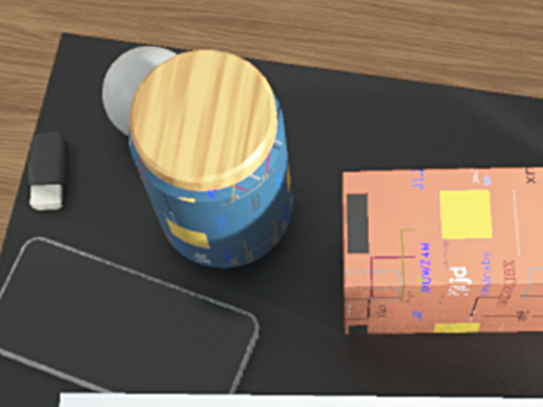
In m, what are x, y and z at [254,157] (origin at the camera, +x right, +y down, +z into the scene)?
(-0.008, -0.023, 0.594)

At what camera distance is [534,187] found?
2.033 feet

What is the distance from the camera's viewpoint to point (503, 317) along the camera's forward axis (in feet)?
2.160

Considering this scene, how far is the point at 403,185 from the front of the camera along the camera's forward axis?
62.4 cm

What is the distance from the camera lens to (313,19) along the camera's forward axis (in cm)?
166.5

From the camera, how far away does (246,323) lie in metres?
0.688

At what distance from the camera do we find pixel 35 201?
2.364ft

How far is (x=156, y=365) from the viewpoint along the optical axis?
682 mm

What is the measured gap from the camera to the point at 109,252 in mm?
718

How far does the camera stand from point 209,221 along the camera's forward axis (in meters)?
0.633

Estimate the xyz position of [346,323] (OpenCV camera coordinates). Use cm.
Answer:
(4.2, 6.7, 67.0)
